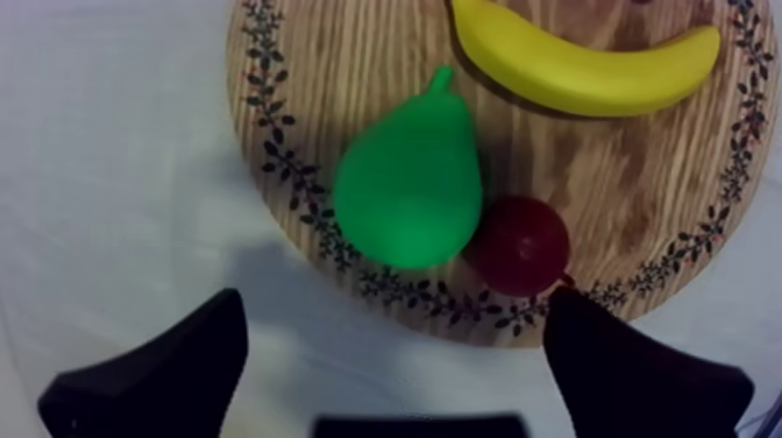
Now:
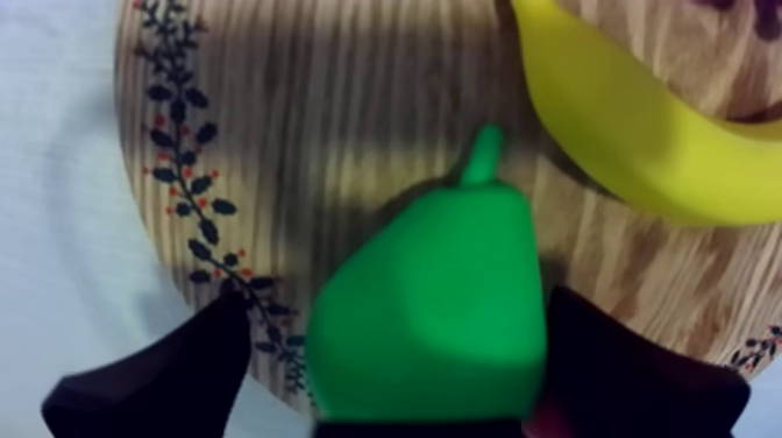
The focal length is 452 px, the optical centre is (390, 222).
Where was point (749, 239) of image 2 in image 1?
[658, 147]
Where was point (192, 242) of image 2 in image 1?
[266, 143]
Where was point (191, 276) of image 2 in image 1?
[263, 167]
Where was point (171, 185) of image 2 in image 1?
[257, 107]
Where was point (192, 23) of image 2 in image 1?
[276, 15]
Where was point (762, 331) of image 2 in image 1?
[692, 226]
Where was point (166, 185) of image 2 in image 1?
[254, 107]
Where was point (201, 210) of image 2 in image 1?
[274, 122]
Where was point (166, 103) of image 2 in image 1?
[258, 59]
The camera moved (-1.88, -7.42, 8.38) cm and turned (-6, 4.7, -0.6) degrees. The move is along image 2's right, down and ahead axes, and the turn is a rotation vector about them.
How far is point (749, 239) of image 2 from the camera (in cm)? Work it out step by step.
Same point in image 1: (658, 147)
Lens distortion: too large to triangulate
Depth: about 15.0 cm
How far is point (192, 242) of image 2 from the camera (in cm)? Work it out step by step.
Same point in image 1: (266, 143)
Lens distortion: too large to triangulate
Depth: about 14.0 cm
